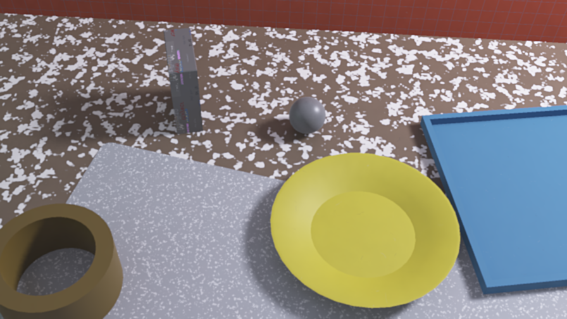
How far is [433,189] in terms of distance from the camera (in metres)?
0.62

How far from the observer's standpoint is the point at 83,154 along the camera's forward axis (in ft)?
2.17

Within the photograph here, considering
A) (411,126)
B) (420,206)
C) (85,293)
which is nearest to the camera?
(85,293)

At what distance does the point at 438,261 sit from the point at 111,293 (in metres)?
0.28

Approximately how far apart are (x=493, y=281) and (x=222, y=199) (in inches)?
10.26

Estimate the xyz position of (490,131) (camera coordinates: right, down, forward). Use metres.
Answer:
(0.223, -0.030, 0.693)

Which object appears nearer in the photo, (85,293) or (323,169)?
(85,293)

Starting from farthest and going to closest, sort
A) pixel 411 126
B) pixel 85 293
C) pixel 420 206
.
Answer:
pixel 411 126 → pixel 420 206 → pixel 85 293

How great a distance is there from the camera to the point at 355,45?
79.0cm

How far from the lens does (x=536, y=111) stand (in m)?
0.70

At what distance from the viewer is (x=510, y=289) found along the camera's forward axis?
1.847 feet

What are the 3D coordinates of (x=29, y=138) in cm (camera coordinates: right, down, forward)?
(-26.7, -2.2, 67.4)

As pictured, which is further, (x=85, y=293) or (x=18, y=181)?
(x=18, y=181)

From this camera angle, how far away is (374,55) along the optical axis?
2.554ft

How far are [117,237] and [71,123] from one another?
6.48 inches

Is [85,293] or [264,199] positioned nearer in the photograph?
[85,293]

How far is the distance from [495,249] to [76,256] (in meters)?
0.38

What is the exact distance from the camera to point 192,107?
0.66m

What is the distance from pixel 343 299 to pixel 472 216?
16.7 cm

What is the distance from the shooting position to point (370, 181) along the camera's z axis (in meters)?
0.64

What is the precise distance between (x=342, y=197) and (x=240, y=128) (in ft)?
0.46

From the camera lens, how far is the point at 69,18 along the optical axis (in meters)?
0.81

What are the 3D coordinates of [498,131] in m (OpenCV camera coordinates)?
(0.233, -0.030, 0.693)
